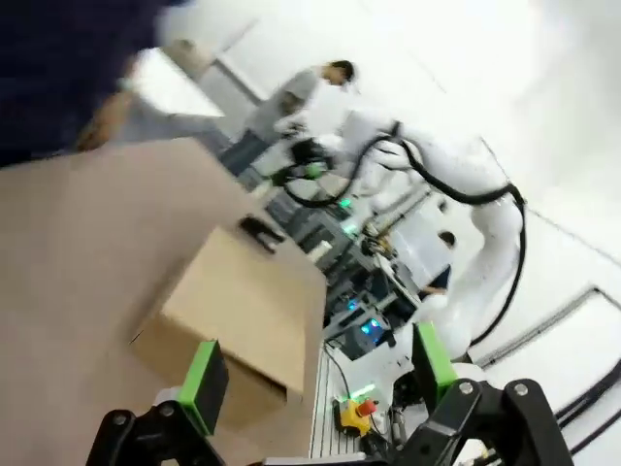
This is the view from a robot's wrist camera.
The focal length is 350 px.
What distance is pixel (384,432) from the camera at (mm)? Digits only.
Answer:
953
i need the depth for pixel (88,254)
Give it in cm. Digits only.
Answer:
38.6
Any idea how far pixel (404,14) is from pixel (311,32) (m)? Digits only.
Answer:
1.078
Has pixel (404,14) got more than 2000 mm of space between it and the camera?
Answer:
yes
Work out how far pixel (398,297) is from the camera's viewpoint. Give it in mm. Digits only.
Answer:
2681
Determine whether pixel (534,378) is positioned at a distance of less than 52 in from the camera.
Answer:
no
